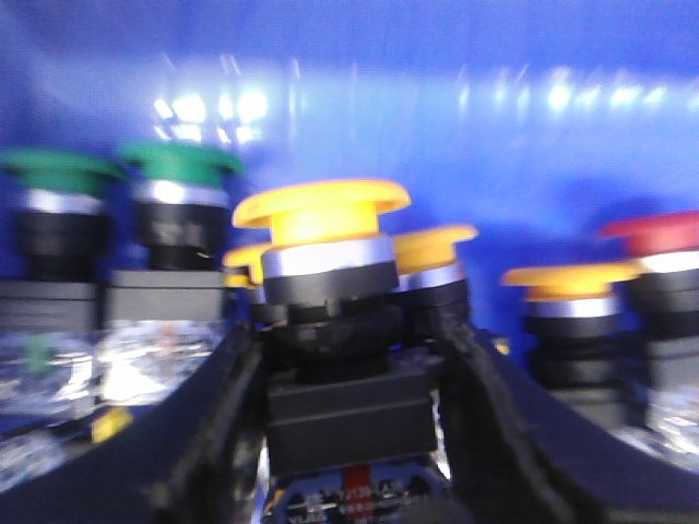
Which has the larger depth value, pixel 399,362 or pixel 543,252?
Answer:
pixel 543,252
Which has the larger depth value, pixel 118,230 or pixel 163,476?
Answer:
pixel 118,230
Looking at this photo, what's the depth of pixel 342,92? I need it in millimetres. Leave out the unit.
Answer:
198
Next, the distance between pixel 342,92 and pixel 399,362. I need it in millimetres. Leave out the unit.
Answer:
118
